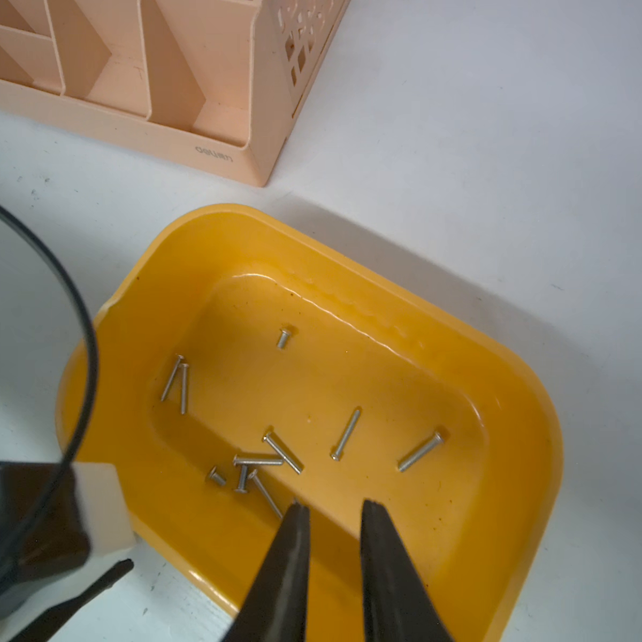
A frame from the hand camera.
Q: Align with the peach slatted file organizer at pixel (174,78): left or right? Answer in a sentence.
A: Relative to the gripper, the peach slatted file organizer is on the left.
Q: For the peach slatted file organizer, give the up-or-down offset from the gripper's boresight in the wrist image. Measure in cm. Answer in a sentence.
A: In the gripper's own frame, the peach slatted file organizer's up/down displacement from the approach line is 11.9 centimetres up.
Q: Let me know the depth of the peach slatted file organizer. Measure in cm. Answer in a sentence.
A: The depth of the peach slatted file organizer is 27.9 centimetres.
